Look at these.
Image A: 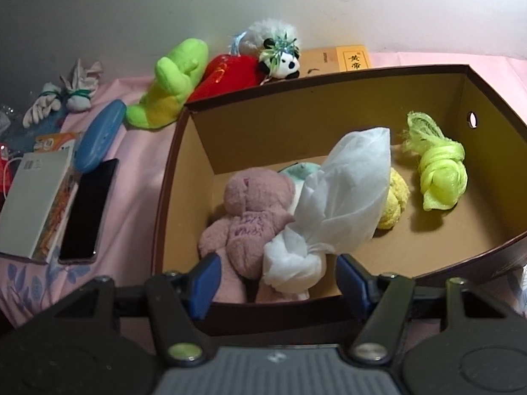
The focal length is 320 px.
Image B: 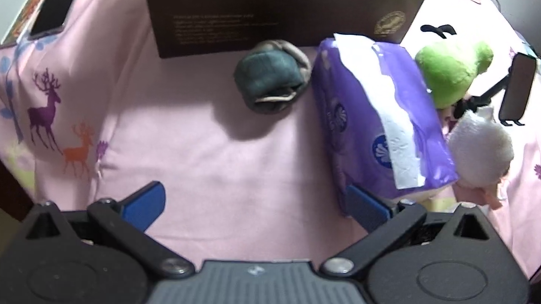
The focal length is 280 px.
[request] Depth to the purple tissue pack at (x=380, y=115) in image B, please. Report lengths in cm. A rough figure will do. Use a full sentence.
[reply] The depth of the purple tissue pack at (x=380, y=115) in image B is 18 cm.
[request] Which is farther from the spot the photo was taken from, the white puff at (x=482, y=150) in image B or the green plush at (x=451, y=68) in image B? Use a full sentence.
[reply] Comparing the white puff at (x=482, y=150) in image B with the green plush at (x=451, y=68) in image B, the object at greater depth is the green plush.
